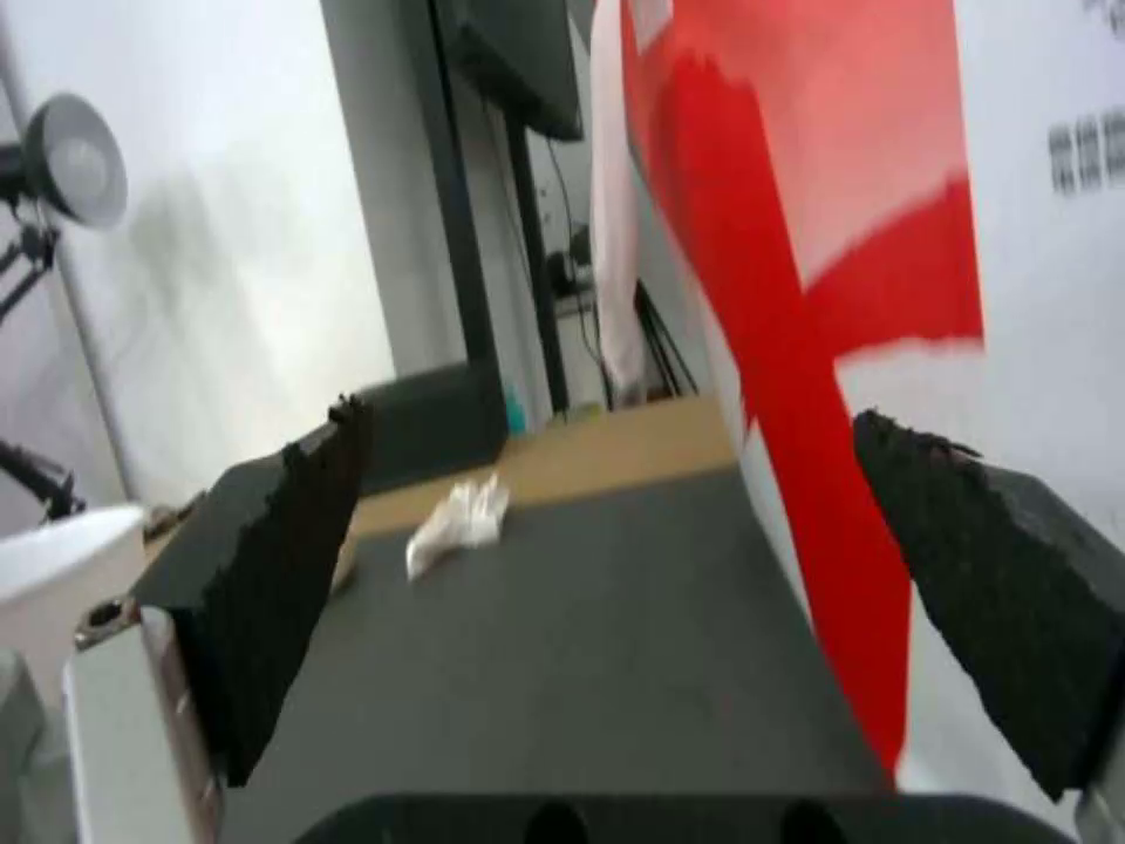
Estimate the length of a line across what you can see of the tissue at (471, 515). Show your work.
Real span ≈ 9.7 cm
Edges: (407, 545), (509, 498)
Span in the image = √((509 − 407)² + (545 − 498)²) = 112 px
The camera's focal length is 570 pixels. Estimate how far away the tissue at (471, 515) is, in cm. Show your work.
Distance from the camera = focal length × real span / span in the image = 570 × 9.7 / 112 = 49.4 cm
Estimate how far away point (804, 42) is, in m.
0.165
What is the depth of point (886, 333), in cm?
16.6
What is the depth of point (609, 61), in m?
0.218
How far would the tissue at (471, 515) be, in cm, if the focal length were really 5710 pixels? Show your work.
Distance from the camera = focal length × real span / span in the image = 5710 × 9.7 / 112 = 494.5 cm
